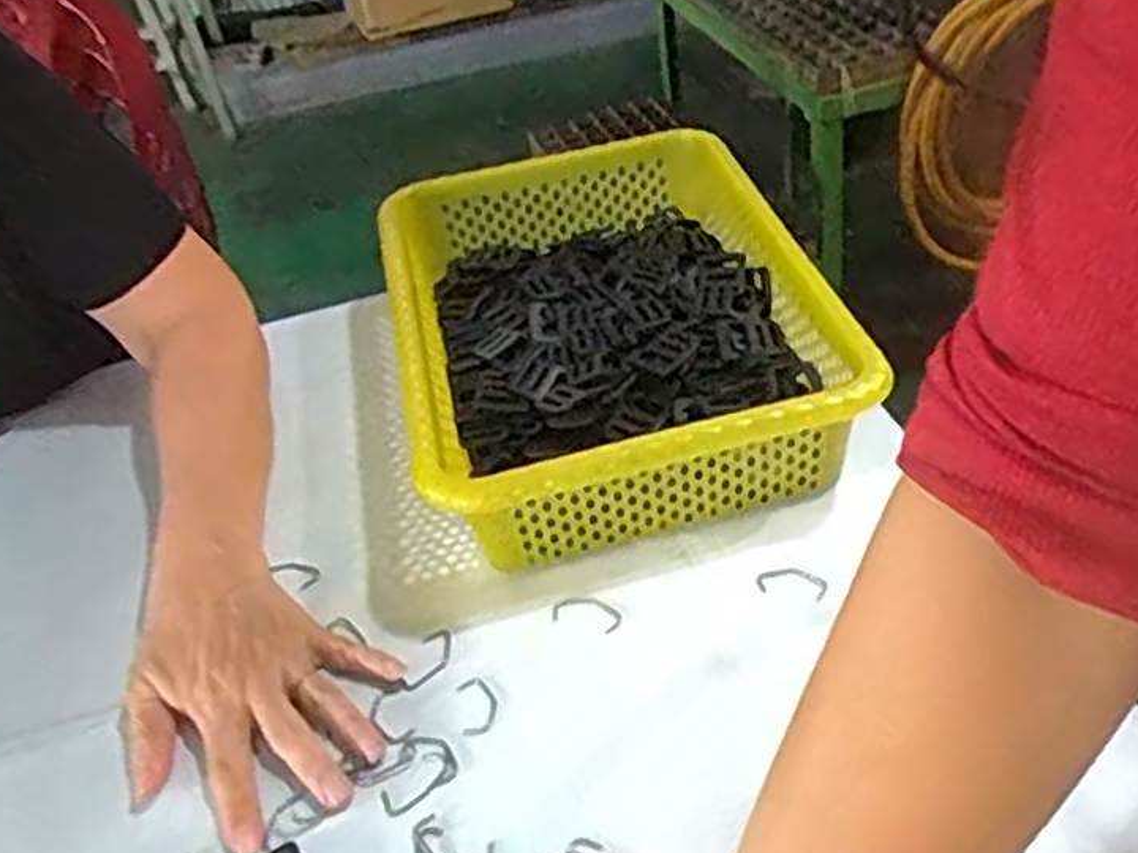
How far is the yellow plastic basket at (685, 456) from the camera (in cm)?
69.5
